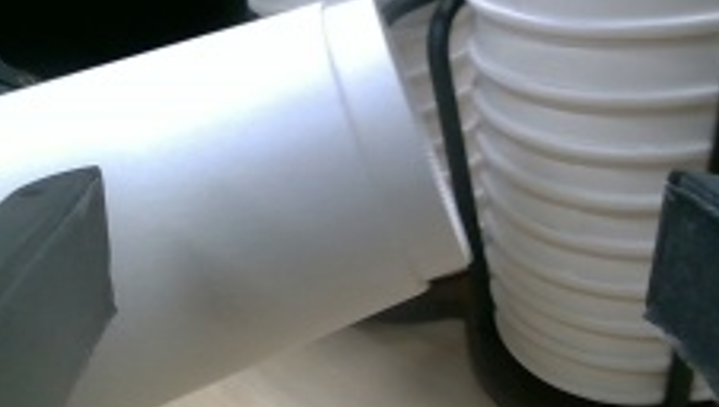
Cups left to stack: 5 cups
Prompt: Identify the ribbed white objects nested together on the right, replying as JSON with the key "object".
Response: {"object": "stack of cups"}

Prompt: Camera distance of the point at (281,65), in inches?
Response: 4.7 inches

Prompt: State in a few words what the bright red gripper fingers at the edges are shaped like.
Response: They're dark grey or black, not red, and blocky.

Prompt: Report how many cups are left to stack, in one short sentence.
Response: There are 5 cups left to stack.

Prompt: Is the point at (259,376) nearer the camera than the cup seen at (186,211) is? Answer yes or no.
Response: No

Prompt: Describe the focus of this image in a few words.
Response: Soft and slightly blurry.

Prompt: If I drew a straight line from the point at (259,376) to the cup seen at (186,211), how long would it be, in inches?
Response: 6.5 inches

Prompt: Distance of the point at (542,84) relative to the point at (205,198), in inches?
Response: 3.6 inches

